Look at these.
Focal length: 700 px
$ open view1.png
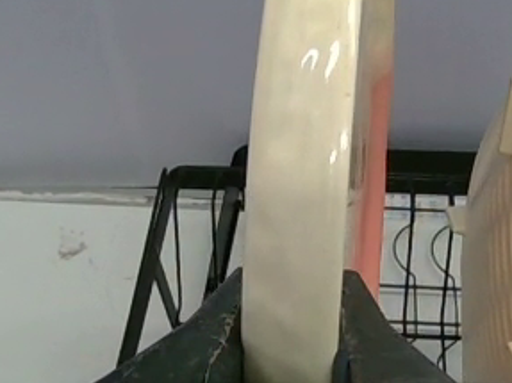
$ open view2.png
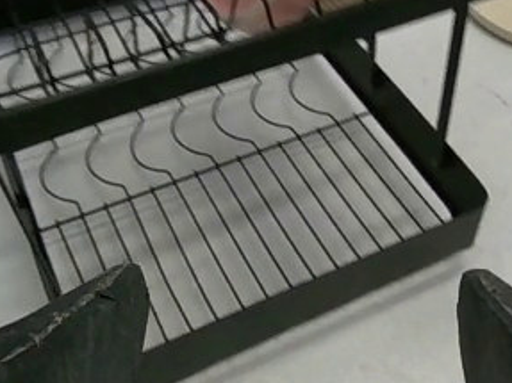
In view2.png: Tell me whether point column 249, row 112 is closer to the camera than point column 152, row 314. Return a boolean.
false
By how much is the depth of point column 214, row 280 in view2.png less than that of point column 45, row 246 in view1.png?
19.7 centimeters
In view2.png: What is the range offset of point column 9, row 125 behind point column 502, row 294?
about 14.8 centimeters
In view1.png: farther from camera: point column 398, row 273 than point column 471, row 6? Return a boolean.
true
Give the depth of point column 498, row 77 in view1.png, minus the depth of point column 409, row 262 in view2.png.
13.2 centimeters
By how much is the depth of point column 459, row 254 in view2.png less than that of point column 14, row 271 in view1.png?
17.0 centimeters
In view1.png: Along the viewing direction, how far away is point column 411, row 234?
about 65.7 centimeters
